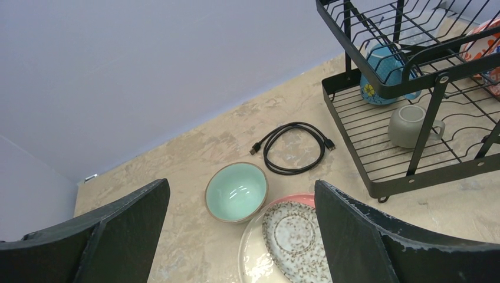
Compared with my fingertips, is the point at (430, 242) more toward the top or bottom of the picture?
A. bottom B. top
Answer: A
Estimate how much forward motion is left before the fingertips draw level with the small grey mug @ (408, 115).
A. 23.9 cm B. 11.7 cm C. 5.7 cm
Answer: A
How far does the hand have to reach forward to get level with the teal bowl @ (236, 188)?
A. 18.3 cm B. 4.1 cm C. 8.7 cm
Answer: A
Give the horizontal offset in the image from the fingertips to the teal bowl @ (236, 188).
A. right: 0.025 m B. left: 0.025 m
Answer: B
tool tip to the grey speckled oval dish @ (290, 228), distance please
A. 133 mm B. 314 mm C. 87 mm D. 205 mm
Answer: B
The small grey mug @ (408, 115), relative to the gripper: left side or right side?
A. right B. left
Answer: A
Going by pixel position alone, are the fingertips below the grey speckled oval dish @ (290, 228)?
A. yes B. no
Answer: B
